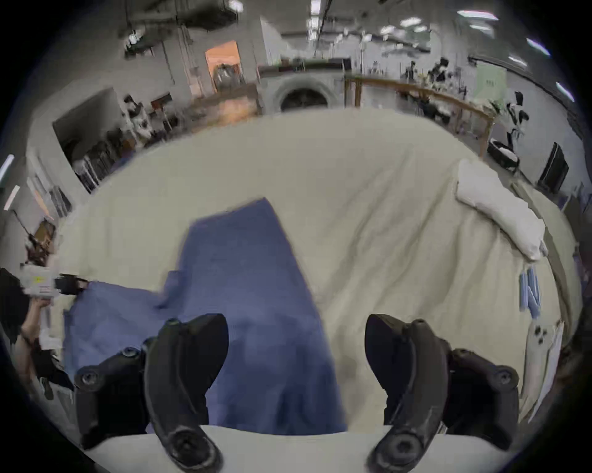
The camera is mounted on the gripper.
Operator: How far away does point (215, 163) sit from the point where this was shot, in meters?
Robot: 0.416 meters
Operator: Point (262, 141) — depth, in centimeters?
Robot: 46.4 centimeters
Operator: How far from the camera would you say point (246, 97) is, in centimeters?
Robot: 108.9 centimeters
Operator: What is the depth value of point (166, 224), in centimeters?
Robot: 29.2 centimeters
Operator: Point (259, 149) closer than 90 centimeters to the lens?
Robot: yep
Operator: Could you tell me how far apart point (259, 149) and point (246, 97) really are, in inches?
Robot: 45.4 inches
